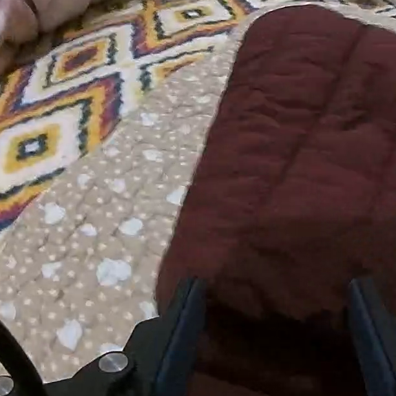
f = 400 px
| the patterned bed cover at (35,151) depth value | 28 centimeters |
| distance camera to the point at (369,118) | 16 centimeters |
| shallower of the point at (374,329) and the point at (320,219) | The point at (374,329) |
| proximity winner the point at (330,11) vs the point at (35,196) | The point at (330,11) |
